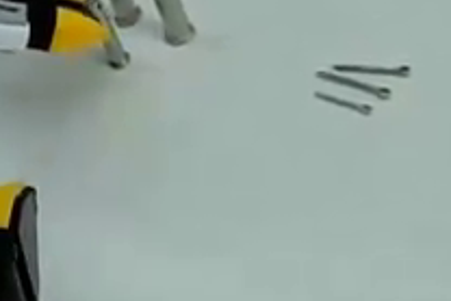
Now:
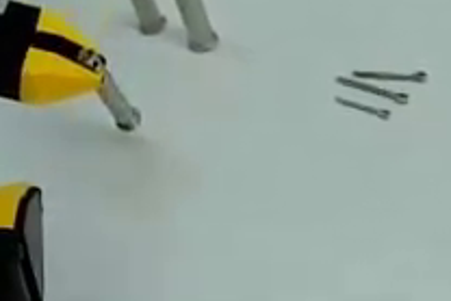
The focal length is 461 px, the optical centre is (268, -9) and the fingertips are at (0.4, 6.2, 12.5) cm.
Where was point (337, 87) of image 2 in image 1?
[317, 82]
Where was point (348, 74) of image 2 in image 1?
[328, 68]
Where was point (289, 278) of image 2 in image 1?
[275, 277]
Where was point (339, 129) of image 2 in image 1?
[322, 124]
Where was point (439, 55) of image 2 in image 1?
[421, 47]
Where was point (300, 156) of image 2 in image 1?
[281, 153]
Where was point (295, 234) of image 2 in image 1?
[279, 234]
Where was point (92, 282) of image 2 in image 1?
[81, 275]
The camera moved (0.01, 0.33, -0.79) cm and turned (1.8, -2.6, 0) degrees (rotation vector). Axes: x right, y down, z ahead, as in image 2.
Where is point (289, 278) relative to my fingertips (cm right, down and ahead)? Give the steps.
Same point in image 1: (275, 277)
Lens distortion: large, but it mostly cancels out here
Without the rotation = (275, 277) rotated by (-1.8, 2.6, 0) degrees = (296, 298)
Disparity in y = 298 - 278 = 20 px
Pixels from centre = 298 - (-9) = 307 px
Depth = (focal length × move down - pixels from centre × move ahead) / disparity = (461 × 0.33 - 307 × (-0.79)) / 20 = (152.13 - (-242.53)) / 20 = 394.66 / 20 = 19.7 cm
Right of the camera ≈ 1.1 cm
Down from the camera ≈ 14.2 cm
From the fingertips = (right, down, depth) - fingertips = (1.1, 14.2, 19.7) - (0.4, 6.2, 12.5) = (0.7, 8.0, 7.2) cm
If I closed now, would that point be between the fingertips? no
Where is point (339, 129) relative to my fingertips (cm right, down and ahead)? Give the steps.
Same point in image 1: (322, 124)
Lens distortion: too large to triangulate
Depth ≈ 28.2 cm
Right of the camera ≈ 4.6 cm
Down from the camera ≈ 8.7 cm
From the fingertips = (right, down, depth) - fingertips = (4.6, 8.7, 28.2) - (0.4, 6.2, 12.5) = (4.2, 2.5, 15.7) cm
If I closed now, would that point be between the fingertips? no
